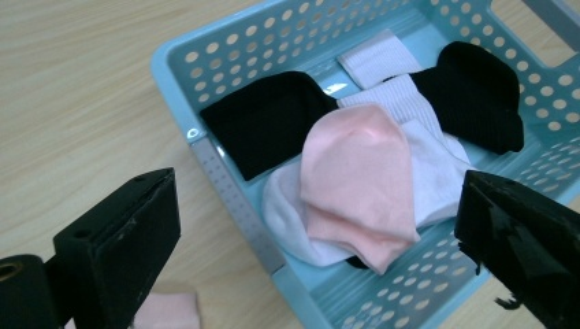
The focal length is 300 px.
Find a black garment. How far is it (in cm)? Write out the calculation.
Pixel: (260, 121)
Edges: (224, 146), (322, 90)
Size in pixels = sqrt((322 - 224)**2 + (146 - 90)**2) = 113 px
True size ~ 9.3 cm
Distance = focal length * true size / size in pixels = 300 * 9.3 / 113 = 24.7 cm
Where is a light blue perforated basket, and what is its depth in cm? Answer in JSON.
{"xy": [285, 36], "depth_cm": 23.1}
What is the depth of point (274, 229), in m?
0.221
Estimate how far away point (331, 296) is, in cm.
21.9
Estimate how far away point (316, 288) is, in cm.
22.0
